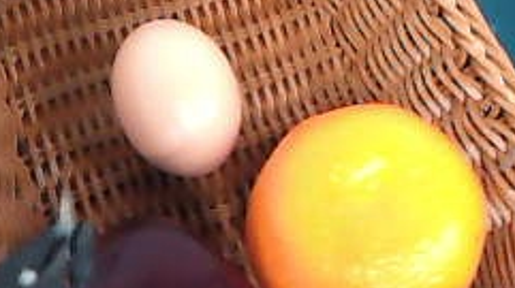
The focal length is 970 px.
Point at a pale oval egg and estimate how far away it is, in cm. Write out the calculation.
Position in the image: (174, 84)
Opposite edges: (176, 20), (176, 173)
Apparent size = 173 - 20 = 153 px
Real size: about 5.6 cm
Distance = focal length * real size / apparent size = 970 * 5.6 / 153 = 35.5 cm
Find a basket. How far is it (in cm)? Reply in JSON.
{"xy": [360, 13], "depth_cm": 38.5}
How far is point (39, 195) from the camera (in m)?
0.35
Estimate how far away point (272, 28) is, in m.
0.40
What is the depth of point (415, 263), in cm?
28.9
